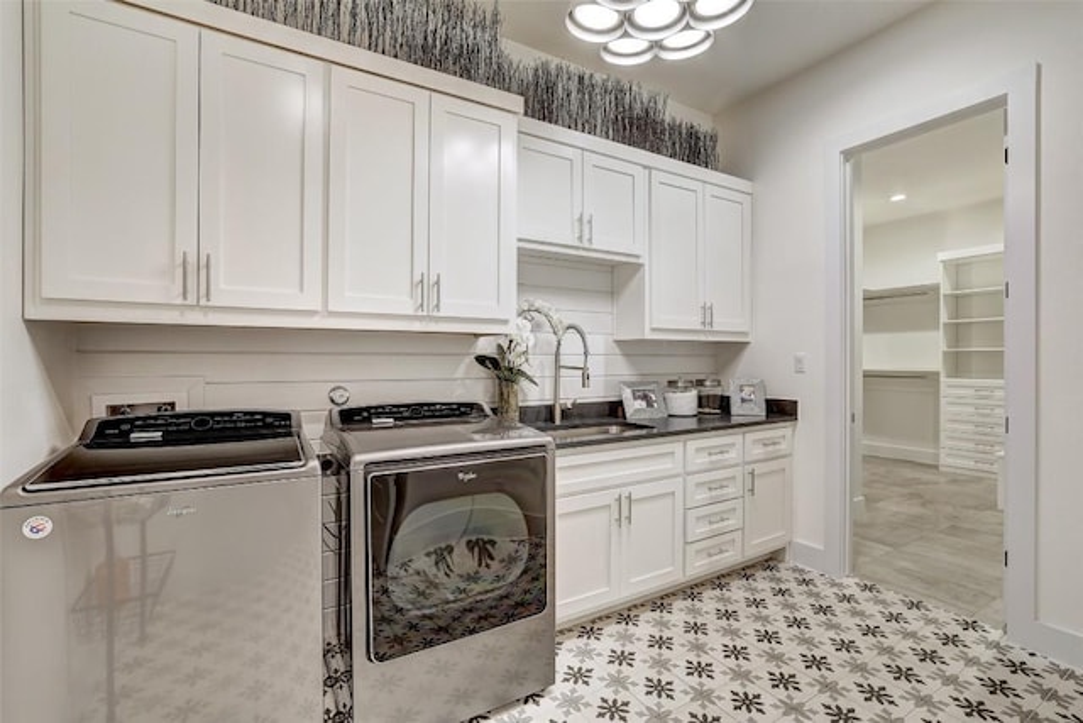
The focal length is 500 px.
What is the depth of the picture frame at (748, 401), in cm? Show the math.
Edge pixels: (747, 379), (747, 417)
Physical span ~ 23.6 cm
Span in pixels = 417 - 379 = 38 px
Depth = focal length * physical span / span in pixels = 500 * 23.6 / 38 = 310.5 cm
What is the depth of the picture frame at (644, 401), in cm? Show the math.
Edge pixels: (621, 400), (664, 400)
Physical span ~ 24.4 cm
Span in pixels = 664 - 621 = 43 px
Depth = focal length * physical span / span in pixels = 500 * 24.4 / 43 = 283.7 cm
